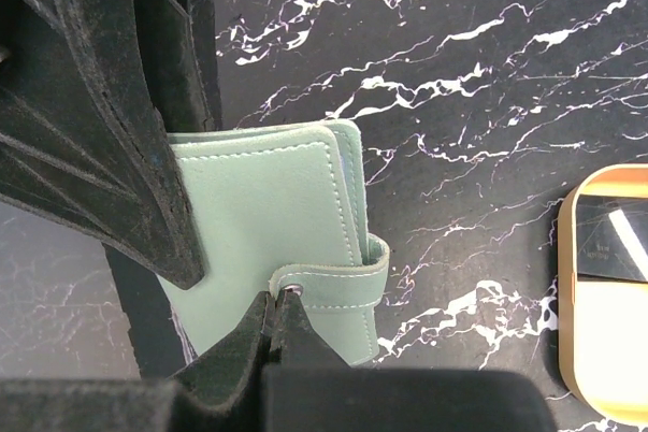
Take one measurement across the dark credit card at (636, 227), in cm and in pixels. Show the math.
True size ≈ 6.4 cm
Opposite edges: (634, 280), (638, 198)
Size in the image = √((638 − 634)² + (280 − 198)²) = 82 px
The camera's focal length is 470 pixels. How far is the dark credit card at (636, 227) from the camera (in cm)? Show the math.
Depth = focal length × true size / size in the image = 470 × 6.4 / 82 = 36.7 cm
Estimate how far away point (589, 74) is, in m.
0.40
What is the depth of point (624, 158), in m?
0.39
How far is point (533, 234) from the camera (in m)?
0.39
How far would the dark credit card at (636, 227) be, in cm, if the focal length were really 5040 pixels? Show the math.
Depth = focal length × true size / size in the image = 5040 × 6.4 / 82 = 393.4 cm
